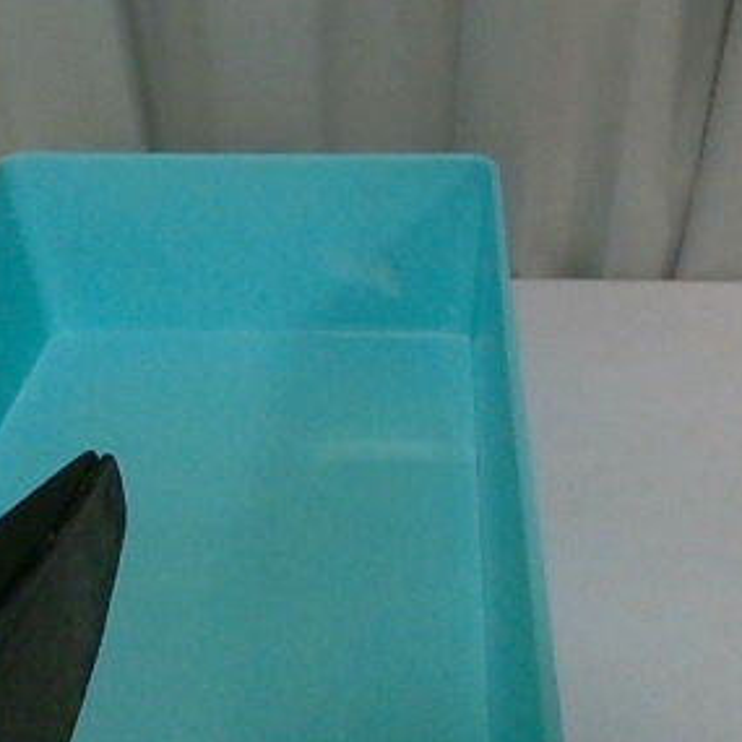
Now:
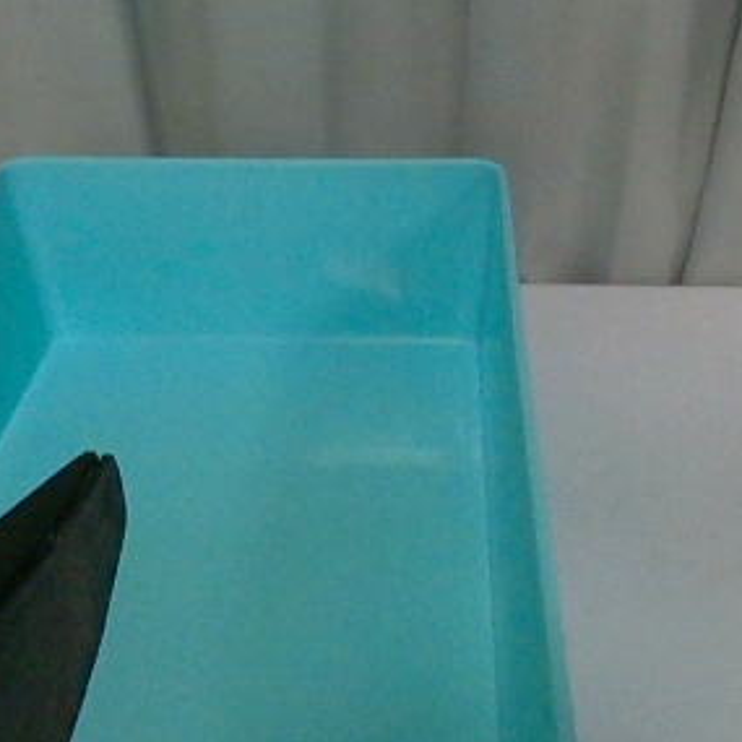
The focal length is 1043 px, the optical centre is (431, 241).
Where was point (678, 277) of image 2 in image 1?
[670, 271]
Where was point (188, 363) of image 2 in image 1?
[184, 357]
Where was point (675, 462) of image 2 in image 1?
[666, 453]
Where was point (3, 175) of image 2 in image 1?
[1, 171]
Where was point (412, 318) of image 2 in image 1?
[406, 312]
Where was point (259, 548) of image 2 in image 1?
[253, 538]
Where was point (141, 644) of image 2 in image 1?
[137, 633]
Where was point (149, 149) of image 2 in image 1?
[146, 145]
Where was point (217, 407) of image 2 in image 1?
[213, 400]
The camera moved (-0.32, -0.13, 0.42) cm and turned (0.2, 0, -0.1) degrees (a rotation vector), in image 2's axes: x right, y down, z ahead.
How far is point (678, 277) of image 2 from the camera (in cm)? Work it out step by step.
Same point in image 1: (670, 271)
Lens distortion: small
Without the rotation = (670, 271) rotated by (-0.2, 0, 0.1) degrees = (670, 275)
Parallax in x = 670 - 678 = -8 px, too small to triangulate
Depth by eye ≈ 58.7 cm
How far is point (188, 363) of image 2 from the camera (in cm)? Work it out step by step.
Same point in image 1: (184, 357)
Lens distortion: small
Without the rotation = (184, 357) rotated by (-0.2, 0, 0.1) degrees = (184, 360)
Parallax in x = 184 - 188 = -4 px, too small to triangulate
Depth by eye ≈ 51.7 cm
